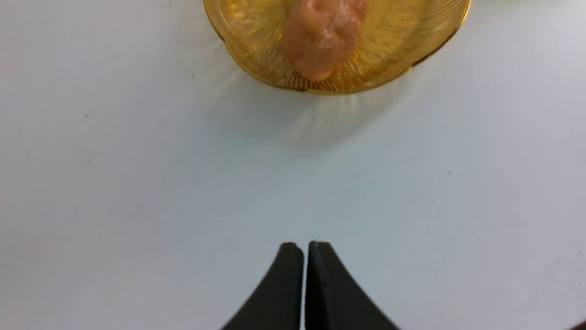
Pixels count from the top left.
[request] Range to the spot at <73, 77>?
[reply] 415 mm
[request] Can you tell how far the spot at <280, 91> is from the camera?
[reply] 389 mm
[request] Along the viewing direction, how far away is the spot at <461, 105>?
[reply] 369 mm
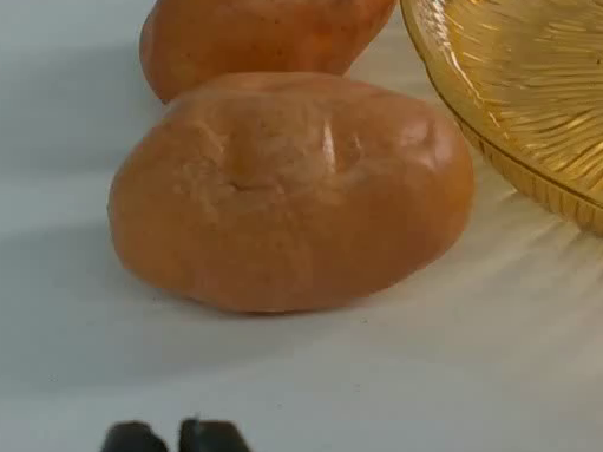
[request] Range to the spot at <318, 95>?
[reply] 266 mm
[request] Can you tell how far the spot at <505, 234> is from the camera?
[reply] 328 mm
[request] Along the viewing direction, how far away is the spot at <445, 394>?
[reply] 281 mm
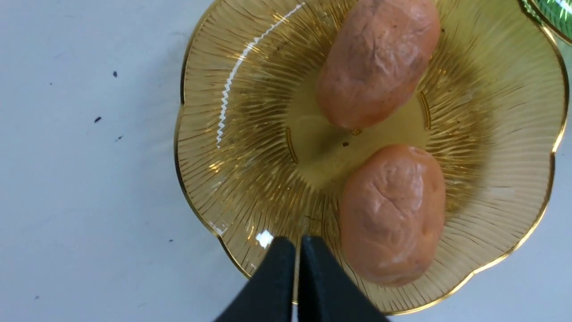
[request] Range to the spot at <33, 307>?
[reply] 318 mm
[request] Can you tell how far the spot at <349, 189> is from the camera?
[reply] 249 mm
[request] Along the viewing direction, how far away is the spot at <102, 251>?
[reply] 313 mm
